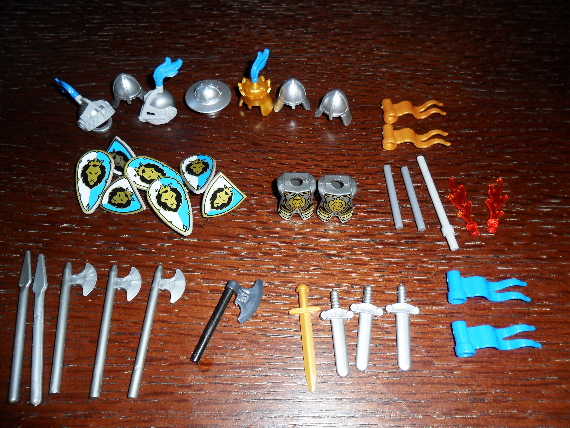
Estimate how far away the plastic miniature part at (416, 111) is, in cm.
21.8
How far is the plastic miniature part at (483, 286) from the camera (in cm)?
17.7
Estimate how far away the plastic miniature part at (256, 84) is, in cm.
21.5
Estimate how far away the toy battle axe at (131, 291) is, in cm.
16.1
